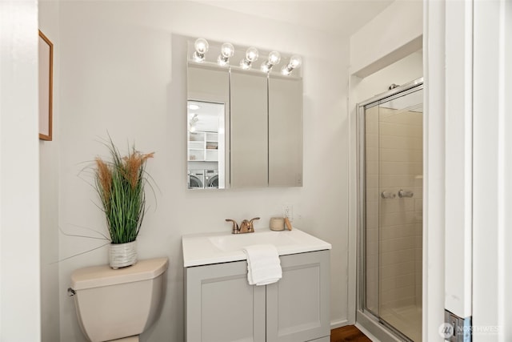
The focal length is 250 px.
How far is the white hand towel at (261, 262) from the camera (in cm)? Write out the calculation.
Edges: (263, 244), (263, 285)
Physical size ≈ 21.9 cm
Apparent size = 285 - 244 = 41 px
Distance from the camera = focal length × physical size / apparent size = 250 × 21.9 / 41 = 133.5 cm
